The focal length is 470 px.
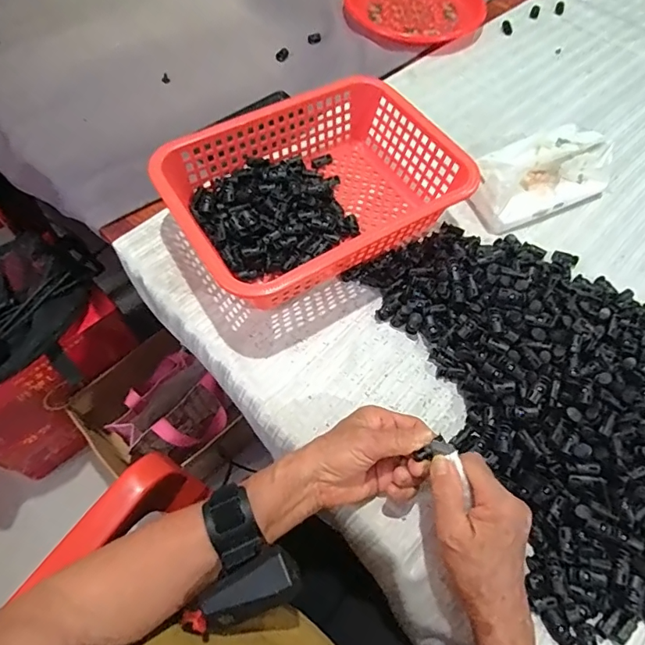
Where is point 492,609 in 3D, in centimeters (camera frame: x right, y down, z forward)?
(11.7, 19.7, 32.1)

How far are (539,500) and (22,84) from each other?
0.77m

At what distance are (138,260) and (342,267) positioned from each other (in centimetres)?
22.0

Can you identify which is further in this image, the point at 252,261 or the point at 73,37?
the point at 73,37

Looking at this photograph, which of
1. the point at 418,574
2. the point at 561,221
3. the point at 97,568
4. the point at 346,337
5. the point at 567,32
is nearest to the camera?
the point at 97,568

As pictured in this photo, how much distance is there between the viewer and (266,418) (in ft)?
1.42

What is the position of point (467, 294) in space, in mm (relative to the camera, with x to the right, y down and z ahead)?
(145, -28, 465)

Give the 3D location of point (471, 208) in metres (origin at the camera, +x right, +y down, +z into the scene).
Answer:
(0.179, -0.137, 0.561)

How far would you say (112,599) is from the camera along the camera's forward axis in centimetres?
32.1

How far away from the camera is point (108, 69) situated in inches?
25.23

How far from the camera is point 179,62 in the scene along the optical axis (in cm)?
66.3

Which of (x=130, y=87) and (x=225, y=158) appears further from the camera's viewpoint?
(x=130, y=87)

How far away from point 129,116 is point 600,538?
27.21 inches

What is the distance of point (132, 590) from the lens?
32.7 cm

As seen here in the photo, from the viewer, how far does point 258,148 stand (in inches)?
20.95

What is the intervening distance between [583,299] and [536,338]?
0.276 feet

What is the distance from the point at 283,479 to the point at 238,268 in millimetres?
225

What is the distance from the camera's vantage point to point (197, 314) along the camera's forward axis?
47.7 centimetres

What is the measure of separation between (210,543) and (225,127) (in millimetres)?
401

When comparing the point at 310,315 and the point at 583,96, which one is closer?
the point at 310,315

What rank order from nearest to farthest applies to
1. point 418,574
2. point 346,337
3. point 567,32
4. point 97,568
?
point 97,568 → point 418,574 → point 346,337 → point 567,32

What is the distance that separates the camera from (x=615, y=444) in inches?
15.19

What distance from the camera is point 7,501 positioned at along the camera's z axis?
824 millimetres
